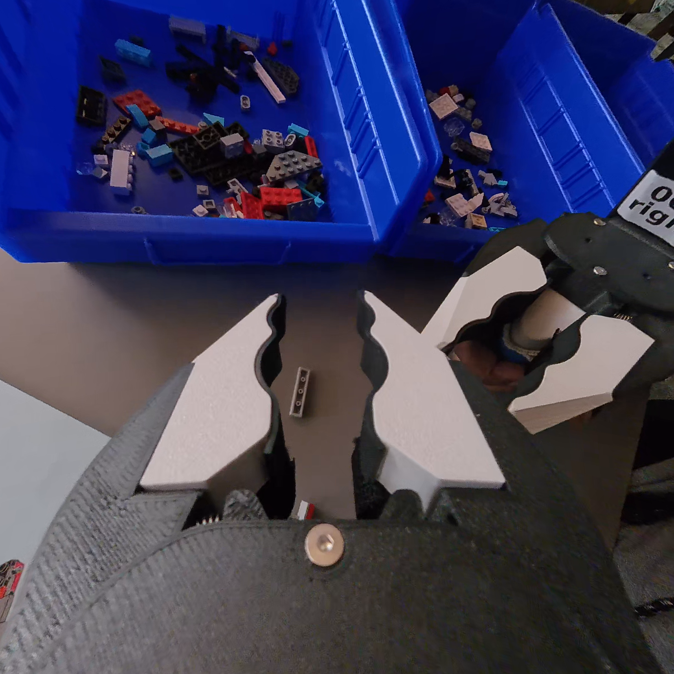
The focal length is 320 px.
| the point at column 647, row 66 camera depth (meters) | 0.425 |
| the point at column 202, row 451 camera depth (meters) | 0.068 |
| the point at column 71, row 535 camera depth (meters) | 0.054 |
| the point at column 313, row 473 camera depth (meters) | 0.197 |
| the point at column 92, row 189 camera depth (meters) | 0.205 |
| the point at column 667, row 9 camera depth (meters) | 2.115 |
